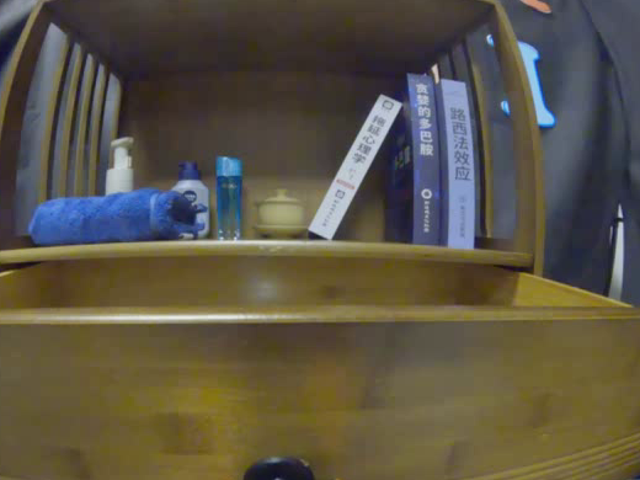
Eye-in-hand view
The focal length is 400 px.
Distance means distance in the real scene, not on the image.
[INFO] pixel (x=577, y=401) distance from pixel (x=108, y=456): 205 mm
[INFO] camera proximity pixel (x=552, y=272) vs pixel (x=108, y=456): pixel (x=108, y=456)
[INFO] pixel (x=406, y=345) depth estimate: 131 mm
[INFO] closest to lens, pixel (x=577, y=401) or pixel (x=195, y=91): pixel (x=577, y=401)
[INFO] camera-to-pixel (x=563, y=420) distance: 144 mm
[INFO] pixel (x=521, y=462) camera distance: 140 mm
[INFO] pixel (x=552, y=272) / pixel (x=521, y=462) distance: 823 mm
